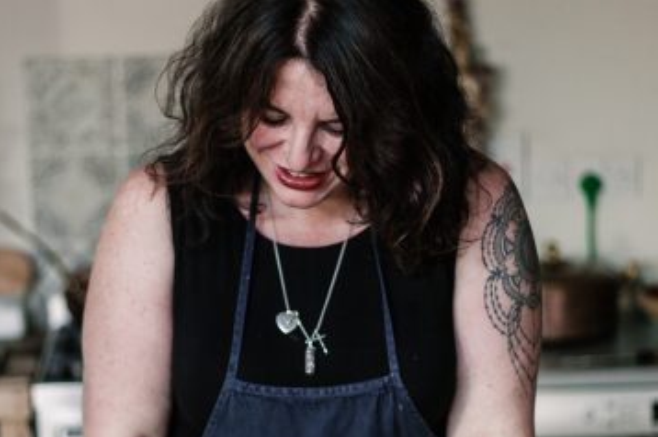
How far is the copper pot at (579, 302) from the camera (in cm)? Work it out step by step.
Endpoints: (552, 244), (552, 348)
Physical size ≈ 24.0 cm
Size in pixels = 348 − 244 = 104 px
Focal length ≈ 1290 px
Distance = focal length × physical size ÷ size in pixels = 1290 × 24.0 ÷ 104 = 297.7 cm
